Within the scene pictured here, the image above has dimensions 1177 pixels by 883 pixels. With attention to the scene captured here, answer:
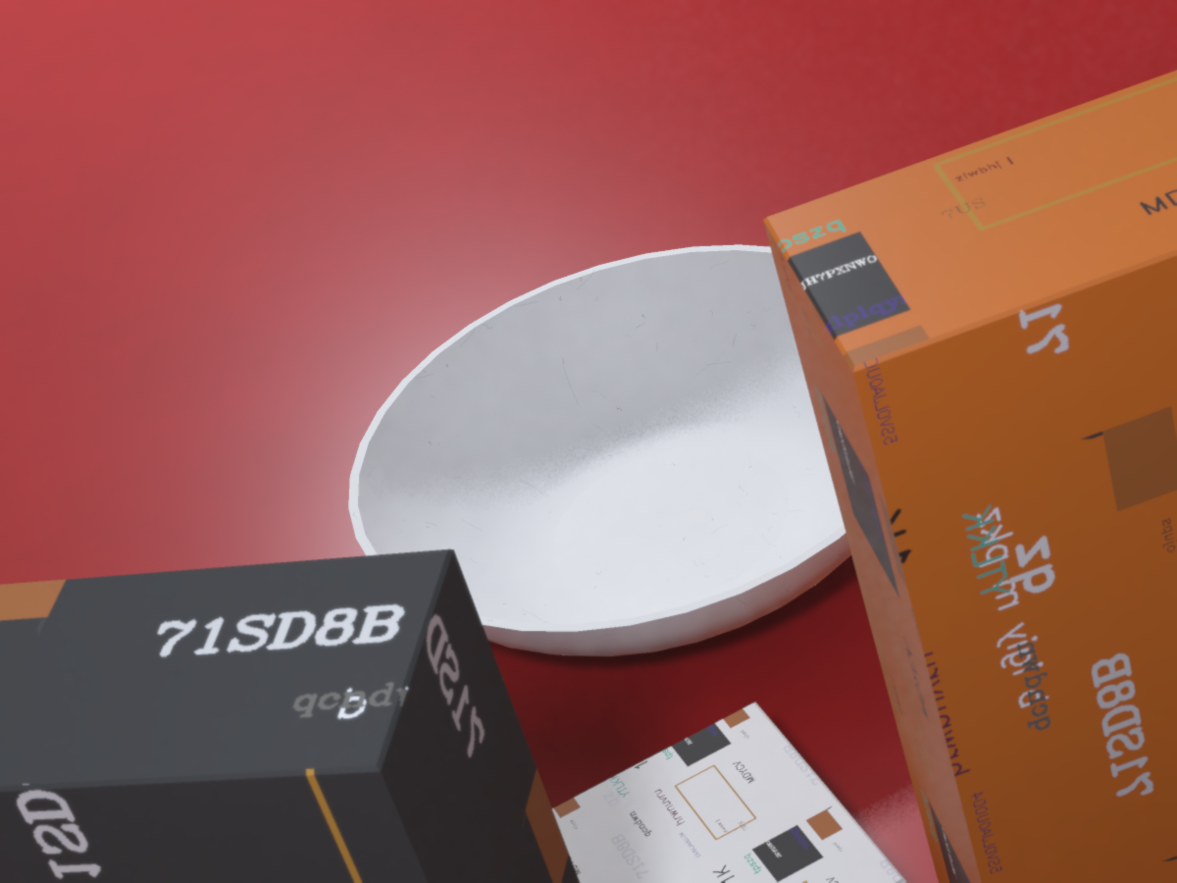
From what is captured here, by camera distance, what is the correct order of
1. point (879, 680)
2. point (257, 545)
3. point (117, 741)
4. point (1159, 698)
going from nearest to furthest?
point (117, 741), point (1159, 698), point (879, 680), point (257, 545)

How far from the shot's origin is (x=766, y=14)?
1105mm

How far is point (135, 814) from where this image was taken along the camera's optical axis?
0.511m

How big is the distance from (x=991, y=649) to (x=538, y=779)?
0.328 ft

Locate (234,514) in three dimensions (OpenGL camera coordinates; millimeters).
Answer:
(-121, -25, -927)

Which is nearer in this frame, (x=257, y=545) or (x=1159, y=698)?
(x=1159, y=698)

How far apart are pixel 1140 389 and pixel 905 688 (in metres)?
0.109

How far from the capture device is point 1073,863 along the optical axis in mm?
621

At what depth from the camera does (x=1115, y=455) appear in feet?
1.831

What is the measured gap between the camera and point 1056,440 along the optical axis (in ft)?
1.812

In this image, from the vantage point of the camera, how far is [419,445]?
87.8cm

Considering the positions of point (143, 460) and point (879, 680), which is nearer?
point (879, 680)

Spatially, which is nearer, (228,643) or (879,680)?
(228,643)

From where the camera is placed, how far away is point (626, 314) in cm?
90.7

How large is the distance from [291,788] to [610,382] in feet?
1.375

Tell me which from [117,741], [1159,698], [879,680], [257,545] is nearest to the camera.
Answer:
[117,741]

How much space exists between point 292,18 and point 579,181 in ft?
0.770

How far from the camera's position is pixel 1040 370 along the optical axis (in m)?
0.542

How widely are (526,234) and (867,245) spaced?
0.466 meters

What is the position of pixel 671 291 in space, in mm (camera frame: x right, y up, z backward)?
(28, 50, -904)

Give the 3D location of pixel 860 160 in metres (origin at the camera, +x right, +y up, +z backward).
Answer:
(0.100, 0.103, -1.001)

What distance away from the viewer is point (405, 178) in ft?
3.533

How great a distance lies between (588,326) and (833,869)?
269 mm
